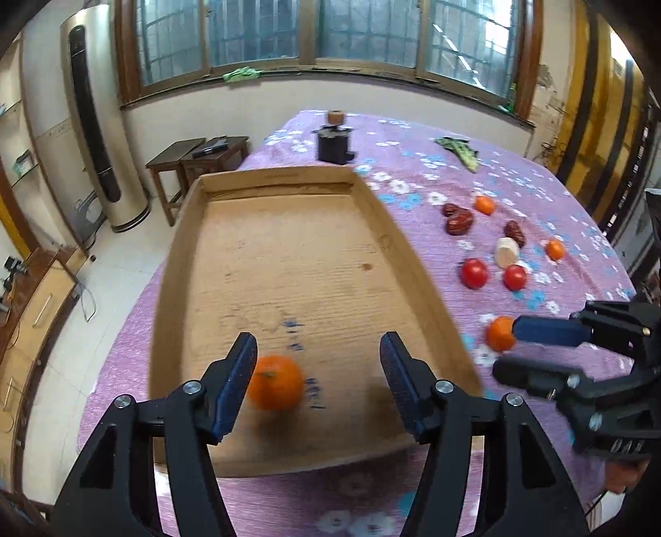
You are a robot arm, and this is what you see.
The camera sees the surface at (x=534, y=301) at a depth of 218 mm.
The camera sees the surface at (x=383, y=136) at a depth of 531 mm.
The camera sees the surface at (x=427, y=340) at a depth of 191 mm.
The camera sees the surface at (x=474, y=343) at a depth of 187 mm.
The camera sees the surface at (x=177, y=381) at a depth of 147 mm.
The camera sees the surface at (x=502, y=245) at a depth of 242 mm.
